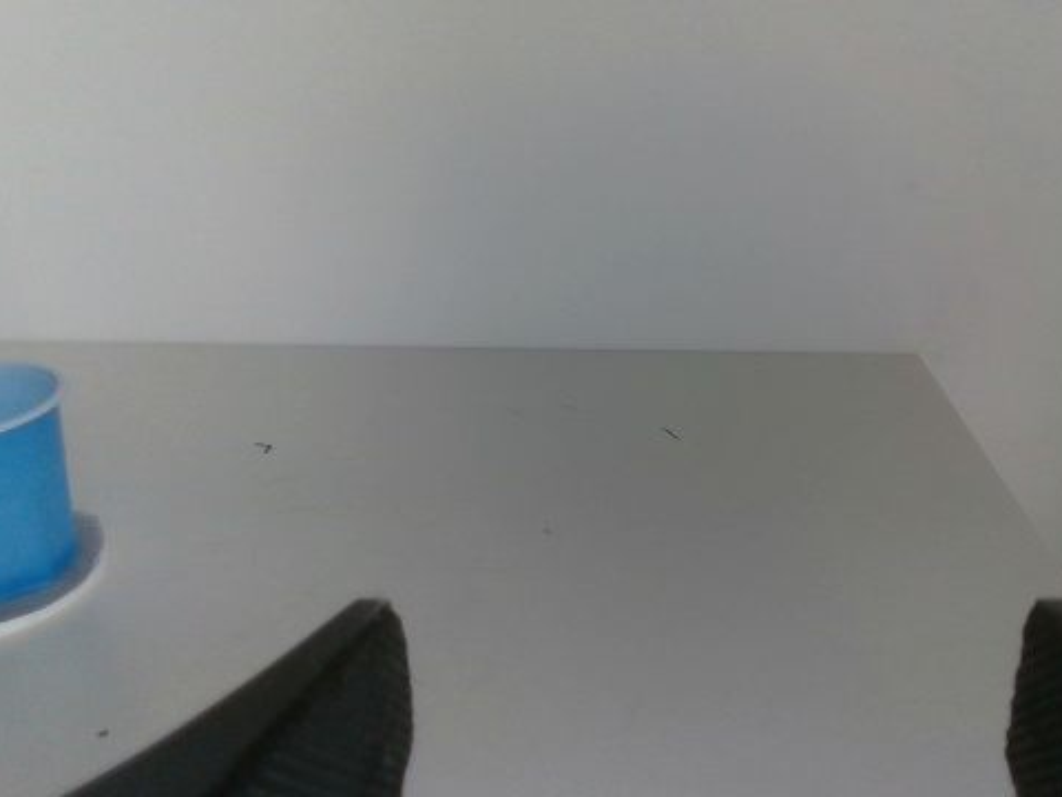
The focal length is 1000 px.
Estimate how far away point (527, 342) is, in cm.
66.3
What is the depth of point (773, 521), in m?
0.479
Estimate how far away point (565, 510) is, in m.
0.479
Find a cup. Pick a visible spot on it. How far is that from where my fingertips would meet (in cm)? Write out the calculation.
Where the fingertips would meet: pixel (722, 663), depth: about 11.9 cm
Cup: pixel (5, 479), depth: about 38.1 cm
Forward = object depth - fingertip depth = 38.1 - 11.9 = 26.2 cm
Right of the fingertips: about -25.7 cm
Down from the fingertips: about 0.0 cm
Distance = sqrt(forward^2 + right^2 + down^2) = sqrt(26.2^2 + (-25.7)^2 + 0.0^2) = 36.7 cm
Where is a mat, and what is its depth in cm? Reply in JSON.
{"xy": [58, 587], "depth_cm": 40.6}
